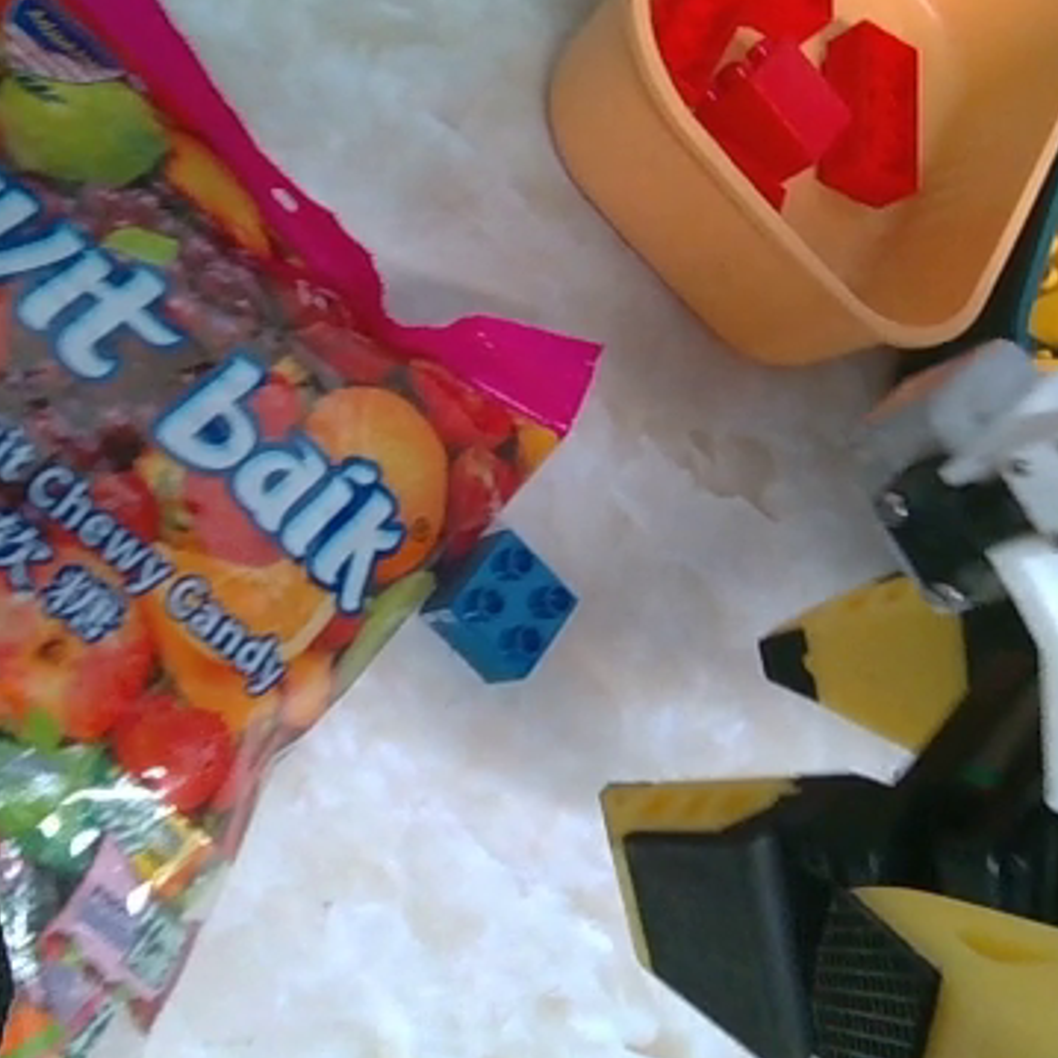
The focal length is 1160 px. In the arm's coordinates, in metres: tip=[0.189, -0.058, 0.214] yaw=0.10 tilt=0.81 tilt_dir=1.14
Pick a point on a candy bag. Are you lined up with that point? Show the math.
Candy bag: at (42, 478)
Where the gripper would land, going straight down: (28, 839)
Gap right in the image: about -0.005 m
Gap up in the image: about 0.073 m
Image right, in the arm's axes = (cos(yaw), sin(yaw)) = (cos(0.10), sin(0.10)) = (0.995, 0.100)
Image up, in the arm's axes = (-sin(yaw), cos(yaw)) = (-0.100, 0.995)
Move = gap right * image right + gap up * image up = -0.005 * (0.995, 0.100) + 0.073 * (-0.100, 0.995) = (-0.012, 0.072) m
Goal = tip + move = (0.189, -0.058) + (-0.012, 0.072) = (0.177, 0.014) m
Length of the move = sqrt((-0.012)^2 + 0.072^2) = 0.073 m
Lined up (within 0.02 m)? 0.073 >= 0.02, so no
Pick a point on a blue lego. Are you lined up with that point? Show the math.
Blue lego: at (505, 605)
Where the gripper would land, going straight down: (28, 839)
Gap right in the image: about 0.130 m
Gap up in the image: about 0.061 m
Image right, in the arm's axes = (cos(yaw), sin(yaw)) = (cos(0.10), sin(0.10)) = (0.995, 0.100)
Image up, in the arm's axes = (-sin(yaw), cos(yaw)) = (-0.100, 0.995)
Move = gap right * image right + gap up * image up = 0.130 * (0.995, 0.100) + 0.061 * (-0.100, 0.995) = (0.123, 0.074) m
Goal = tip + move = (0.189, -0.058) + (0.123, 0.074) = (0.312, 0.016) m
Length of the move = sqrt(0.123^2 + 0.074^2) = 0.144 m
Lined up (within 0.02 m)? 0.144 >= 0.02, so no
